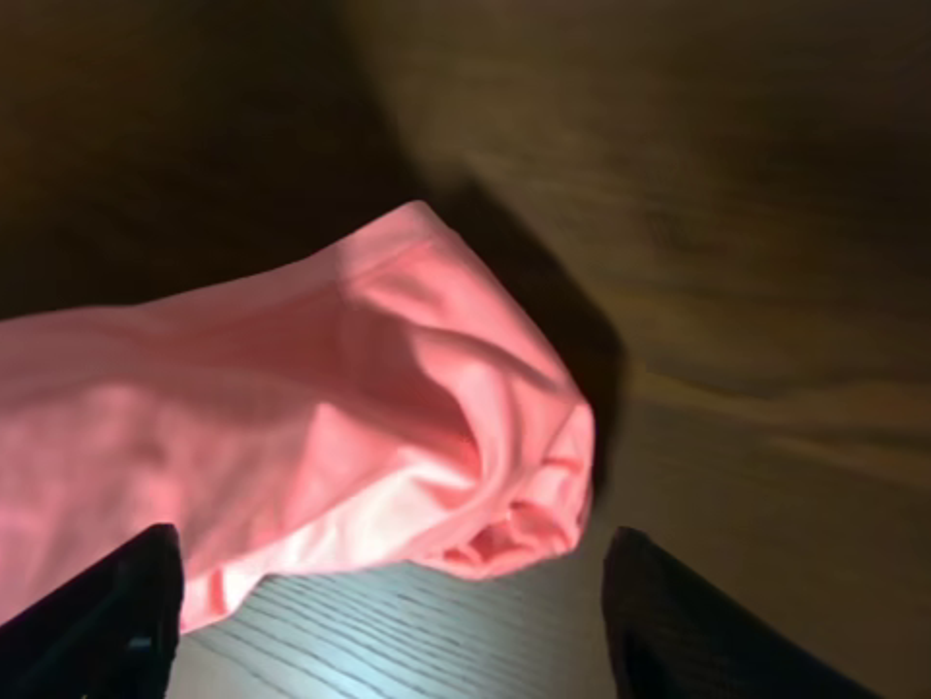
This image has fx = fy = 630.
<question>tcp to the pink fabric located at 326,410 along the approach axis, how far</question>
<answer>102 millimetres</answer>
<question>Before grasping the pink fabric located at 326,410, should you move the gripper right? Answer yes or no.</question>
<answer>no</answer>
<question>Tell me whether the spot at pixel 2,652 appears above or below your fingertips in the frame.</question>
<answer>below</answer>
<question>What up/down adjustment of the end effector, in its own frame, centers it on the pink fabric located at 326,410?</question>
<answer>31 millimetres down</answer>
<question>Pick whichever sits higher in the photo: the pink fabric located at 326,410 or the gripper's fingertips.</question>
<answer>the pink fabric located at 326,410</answer>
